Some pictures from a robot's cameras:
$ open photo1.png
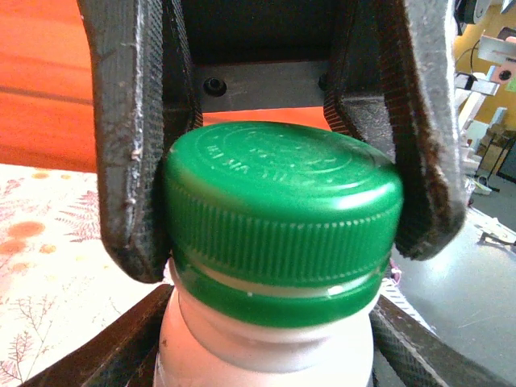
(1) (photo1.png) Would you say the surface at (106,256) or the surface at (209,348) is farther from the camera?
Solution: surface at (106,256)
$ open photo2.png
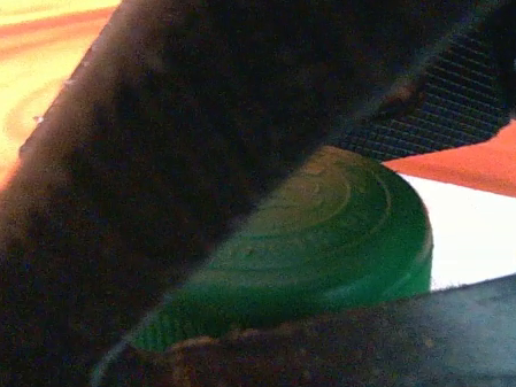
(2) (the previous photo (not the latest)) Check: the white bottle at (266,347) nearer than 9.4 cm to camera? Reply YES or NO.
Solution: YES
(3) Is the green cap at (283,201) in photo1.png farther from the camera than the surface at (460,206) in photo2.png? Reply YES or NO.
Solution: NO
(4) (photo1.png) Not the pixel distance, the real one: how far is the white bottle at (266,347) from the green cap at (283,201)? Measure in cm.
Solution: 3.0
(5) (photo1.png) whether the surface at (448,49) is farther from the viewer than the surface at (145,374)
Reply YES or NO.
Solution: NO
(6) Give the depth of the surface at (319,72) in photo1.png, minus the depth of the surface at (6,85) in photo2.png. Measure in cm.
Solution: -44.8
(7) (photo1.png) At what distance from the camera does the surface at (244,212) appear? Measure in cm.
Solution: 4.9
